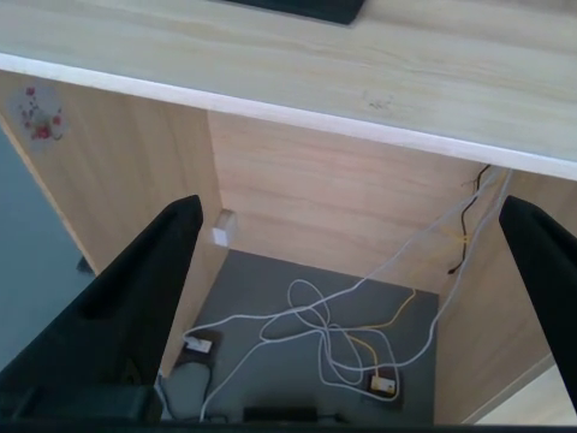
In this picture, how far from the camera is the spot at (190, 153)? 95.1 centimeters
What's the camera's distance to the spot at (482, 321)? 84.7 centimeters
Which is nearest the camera out of the spot at (285, 387) and the spot at (36, 289)? the spot at (285, 387)
